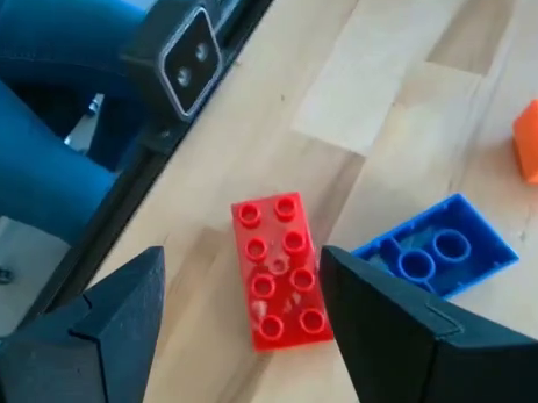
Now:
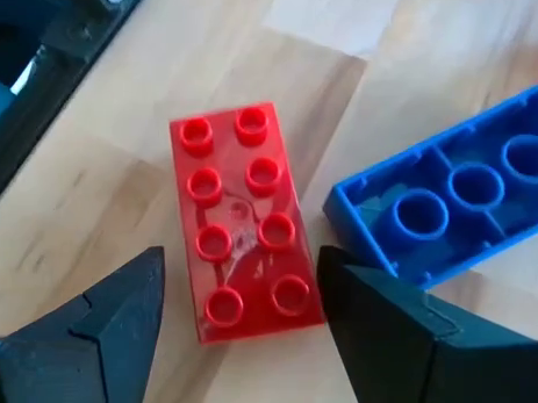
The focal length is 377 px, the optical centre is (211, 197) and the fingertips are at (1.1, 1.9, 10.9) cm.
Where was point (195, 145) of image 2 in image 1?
[249, 222]
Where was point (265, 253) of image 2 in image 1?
[296, 294]
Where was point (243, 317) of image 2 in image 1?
[282, 334]
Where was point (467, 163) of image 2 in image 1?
[411, 248]
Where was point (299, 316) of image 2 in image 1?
[318, 334]
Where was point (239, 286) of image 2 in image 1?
[279, 314]
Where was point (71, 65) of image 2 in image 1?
[155, 157]
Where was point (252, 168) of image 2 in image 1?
[286, 238]
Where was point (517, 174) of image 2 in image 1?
[443, 256]
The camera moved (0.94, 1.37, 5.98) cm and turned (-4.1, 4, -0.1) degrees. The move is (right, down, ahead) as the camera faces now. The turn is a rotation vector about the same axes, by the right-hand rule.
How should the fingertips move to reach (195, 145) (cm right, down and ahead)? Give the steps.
Same point in image 1: (249, 222)
Lens distortion: small
Corrected for the turn = (249, 222) rotated by (4.1, -4, 0.1) degrees = (222, 195)
Parallax in y = 195 - 145 = 50 px
Pixels from centre = 195 - 197 = -2 px
Depth = (focal length × move down - pixels from centre × move ahead) / parallax = (377 × 1.37 - (-2) × 5.98) / 50 = (516.49 - (-11.96)) / 50 = 528.45 / 50 = 10.6 cm
Right of the camera = (x - centre x) × depth / focal length = (195 - 211) × 10.6 / 377 = -0.4 cm
Down from the camera = (y - centre y) × depth / focal length = (145 - 197) × 10.6 / 377 = -1.5 cm
From the fingertips = (right, down, depth) - fingertips = (-0.4, -1.5, 10.6) - (1.1, 1.9, 10.9) = (-1.5, -3.4, -0.3) cm
Between the fingers? no
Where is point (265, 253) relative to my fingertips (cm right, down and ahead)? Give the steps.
Same point in image 1: (296, 294)
Lens distortion: small
Corrected for the turn = (296, 294) rotated by (4.1, -4, 0.1) degrees = (267, 265)
Parallax in y = 265 - 253 = 12 px
Pixels from centre = 265 - 197 = 68 px
Depth = (focal length × move down - pixels from centre × move ahead) / parallax = (377 × 1.37 - 68 × 5.98) / 12 = (516.49 - 406.64) / 12 = 109.85 / 12 = 9.2 cm
Right of the camera = (x - centre x) × depth / focal length = (265 - 211) × 9.2 / 377 = 1.3 cm
Down from the camera = (y - centre y) × depth / focal length = (253 - 197) × 9.2 / 377 = 1.4 cm
From the fingertips = (right, down, depth) - fingertips = (1.3, 1.4, 9.2) - (1.1, 1.9, 10.9) = (0.2, -0.5, -1.7) cm
Between the fingers? maybe
